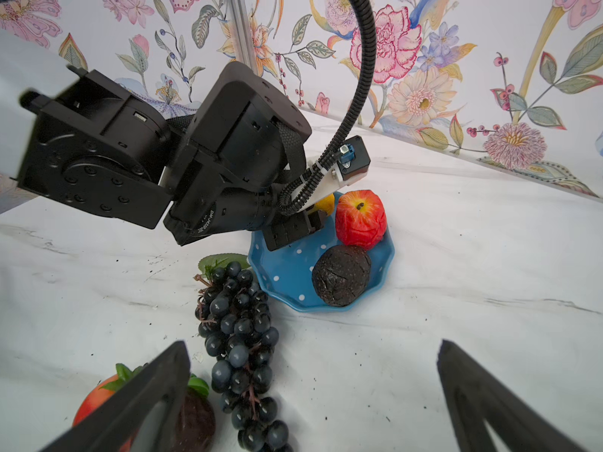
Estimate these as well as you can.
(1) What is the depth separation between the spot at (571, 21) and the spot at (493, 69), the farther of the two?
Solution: 8.3 cm
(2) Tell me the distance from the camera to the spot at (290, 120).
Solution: 17.0 cm
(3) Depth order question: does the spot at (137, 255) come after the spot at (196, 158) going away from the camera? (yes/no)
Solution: yes
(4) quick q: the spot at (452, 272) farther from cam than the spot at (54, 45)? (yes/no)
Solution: no
